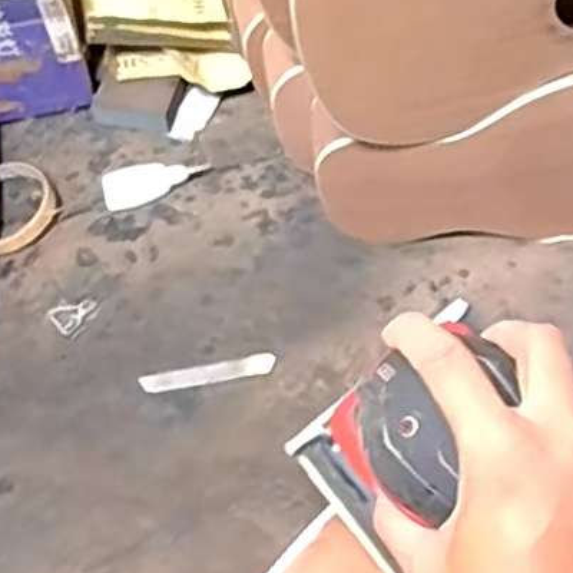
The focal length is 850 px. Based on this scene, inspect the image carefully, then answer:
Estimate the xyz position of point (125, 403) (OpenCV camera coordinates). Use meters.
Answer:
(-0.121, 0.087, 0.667)

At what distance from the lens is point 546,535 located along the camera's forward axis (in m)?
0.295

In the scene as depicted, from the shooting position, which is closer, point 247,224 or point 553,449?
point 553,449

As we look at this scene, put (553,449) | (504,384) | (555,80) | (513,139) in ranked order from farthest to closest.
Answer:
1. (513,139)
2. (555,80)
3. (504,384)
4. (553,449)

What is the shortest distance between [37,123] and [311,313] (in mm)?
316

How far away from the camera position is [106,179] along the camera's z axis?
757 millimetres

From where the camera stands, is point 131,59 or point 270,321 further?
point 131,59

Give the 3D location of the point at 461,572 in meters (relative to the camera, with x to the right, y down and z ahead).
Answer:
(0.063, 0.102, 0.311)

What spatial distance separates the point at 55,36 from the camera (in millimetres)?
716

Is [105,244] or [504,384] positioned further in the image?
[105,244]

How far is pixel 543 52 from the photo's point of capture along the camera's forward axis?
513mm

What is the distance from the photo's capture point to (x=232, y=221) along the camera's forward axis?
73.5 centimetres

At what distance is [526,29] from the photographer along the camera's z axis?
495mm

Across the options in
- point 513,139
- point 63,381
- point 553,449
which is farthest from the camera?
point 63,381

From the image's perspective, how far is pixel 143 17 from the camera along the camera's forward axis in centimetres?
75.9

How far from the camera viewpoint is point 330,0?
18.20 inches

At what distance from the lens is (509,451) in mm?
300

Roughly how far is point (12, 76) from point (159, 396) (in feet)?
1.011

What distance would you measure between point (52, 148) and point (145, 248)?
14.4 centimetres

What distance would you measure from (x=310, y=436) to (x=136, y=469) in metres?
0.227

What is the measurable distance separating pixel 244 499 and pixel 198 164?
0.299 metres

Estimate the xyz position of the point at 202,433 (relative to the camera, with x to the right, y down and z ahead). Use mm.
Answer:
(-62, 109, 656)

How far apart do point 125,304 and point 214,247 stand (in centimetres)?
8.6
